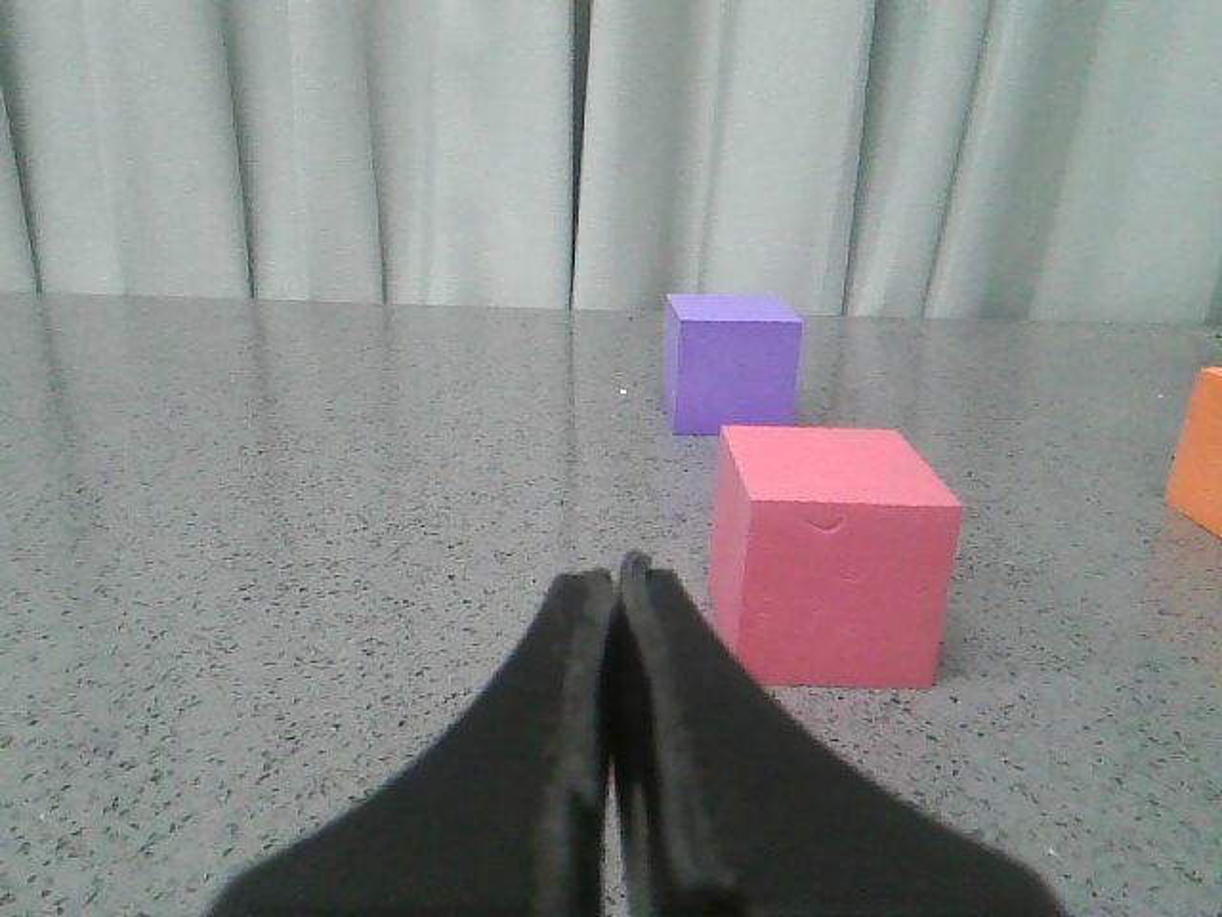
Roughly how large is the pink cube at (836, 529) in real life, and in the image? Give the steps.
True span: about 7.9 cm
Endpoints: (830, 685), (840, 431)
Span in pixels = sqrt((840 - 830)^2 + (685 - 431)^2) = 254 px
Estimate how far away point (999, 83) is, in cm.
67.7
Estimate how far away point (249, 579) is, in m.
0.323
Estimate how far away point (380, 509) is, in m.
0.380
